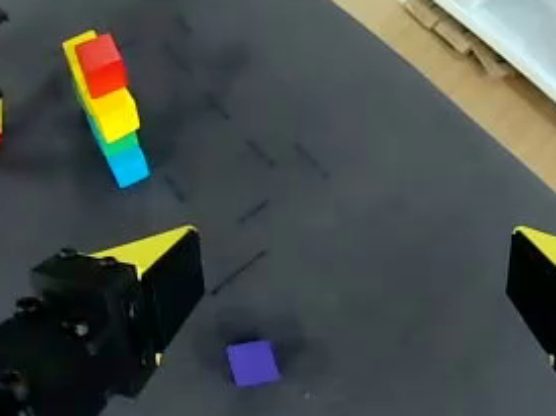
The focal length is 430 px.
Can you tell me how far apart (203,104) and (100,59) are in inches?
5.85

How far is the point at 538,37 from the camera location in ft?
4.471

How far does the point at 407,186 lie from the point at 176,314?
322mm

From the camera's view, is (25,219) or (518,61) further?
(518,61)

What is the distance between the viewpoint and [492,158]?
0.416 metres

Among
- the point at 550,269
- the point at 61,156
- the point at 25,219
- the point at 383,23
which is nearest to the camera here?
the point at 550,269

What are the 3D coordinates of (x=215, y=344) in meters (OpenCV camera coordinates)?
(-0.051, 0.107, 0.318)

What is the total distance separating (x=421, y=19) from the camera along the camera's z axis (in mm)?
1544

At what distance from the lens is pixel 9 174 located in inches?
13.66

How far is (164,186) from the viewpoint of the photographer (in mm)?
366

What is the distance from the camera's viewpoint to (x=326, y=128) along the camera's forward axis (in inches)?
16.19

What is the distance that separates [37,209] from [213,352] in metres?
0.190

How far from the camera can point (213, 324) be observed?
0.324 metres

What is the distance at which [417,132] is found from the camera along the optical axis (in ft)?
1.376

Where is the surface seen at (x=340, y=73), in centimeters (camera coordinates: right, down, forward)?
(6.7, -14.5, 44.3)

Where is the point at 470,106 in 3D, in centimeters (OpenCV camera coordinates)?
(69.3, -35.4, 140.6)

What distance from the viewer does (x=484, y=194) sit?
1.296ft

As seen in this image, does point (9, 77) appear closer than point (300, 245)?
No

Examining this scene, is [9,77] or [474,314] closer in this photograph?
[474,314]

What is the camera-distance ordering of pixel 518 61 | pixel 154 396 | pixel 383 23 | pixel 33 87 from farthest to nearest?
1. pixel 383 23
2. pixel 518 61
3. pixel 33 87
4. pixel 154 396

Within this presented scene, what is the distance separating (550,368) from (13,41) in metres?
0.651

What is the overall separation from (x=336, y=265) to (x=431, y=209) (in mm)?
109

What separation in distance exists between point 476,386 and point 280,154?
271mm
